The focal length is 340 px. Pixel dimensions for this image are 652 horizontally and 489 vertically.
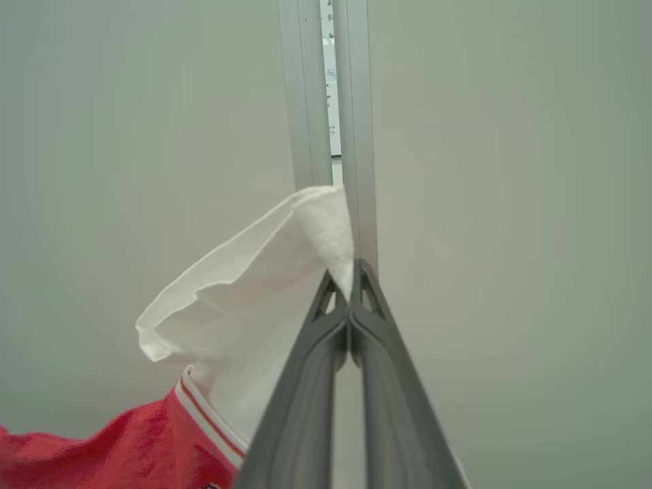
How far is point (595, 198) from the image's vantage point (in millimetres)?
332

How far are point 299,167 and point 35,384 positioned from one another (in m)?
0.481

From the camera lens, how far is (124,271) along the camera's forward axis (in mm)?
398

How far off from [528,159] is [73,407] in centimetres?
65.2

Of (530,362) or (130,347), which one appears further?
(130,347)

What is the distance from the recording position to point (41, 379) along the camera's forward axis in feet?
1.516

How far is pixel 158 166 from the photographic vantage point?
0.365 m

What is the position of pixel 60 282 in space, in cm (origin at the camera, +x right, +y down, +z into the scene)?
(-33.0, 4.7, 41.9)

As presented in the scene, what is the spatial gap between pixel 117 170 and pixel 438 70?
358 millimetres

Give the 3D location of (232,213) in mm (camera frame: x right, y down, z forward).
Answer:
(-102, -33, 371)

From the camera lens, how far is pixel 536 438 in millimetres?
352

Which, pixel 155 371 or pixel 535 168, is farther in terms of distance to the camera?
pixel 155 371

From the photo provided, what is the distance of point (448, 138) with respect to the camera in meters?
0.341

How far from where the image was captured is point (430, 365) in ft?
1.194

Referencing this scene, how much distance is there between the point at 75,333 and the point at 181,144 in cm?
28.9

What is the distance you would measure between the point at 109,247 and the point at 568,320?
0.510 m

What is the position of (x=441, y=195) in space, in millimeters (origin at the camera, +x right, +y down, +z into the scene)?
(120, -50, 344)

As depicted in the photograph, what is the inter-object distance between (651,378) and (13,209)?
753mm

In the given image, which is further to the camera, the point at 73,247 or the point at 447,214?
the point at 73,247

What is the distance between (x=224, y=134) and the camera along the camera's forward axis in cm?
35.8

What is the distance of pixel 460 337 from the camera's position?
35.1cm
